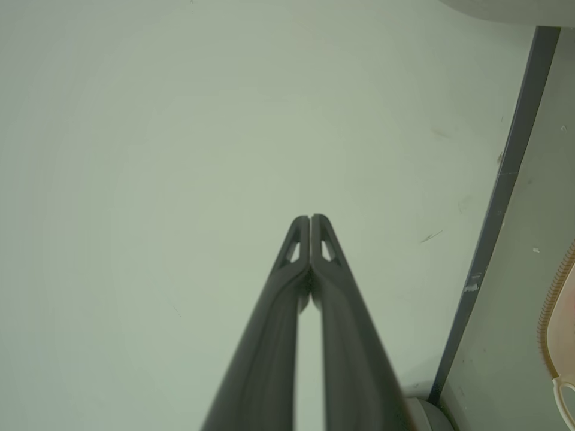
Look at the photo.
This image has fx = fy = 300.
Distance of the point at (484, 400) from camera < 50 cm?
no
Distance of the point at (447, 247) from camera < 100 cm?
yes
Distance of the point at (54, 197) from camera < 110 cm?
yes
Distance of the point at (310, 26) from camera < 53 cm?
yes
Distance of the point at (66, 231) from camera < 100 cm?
yes
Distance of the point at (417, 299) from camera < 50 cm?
no
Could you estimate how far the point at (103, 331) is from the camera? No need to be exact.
around 76 cm
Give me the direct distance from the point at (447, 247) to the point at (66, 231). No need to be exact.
around 82 cm
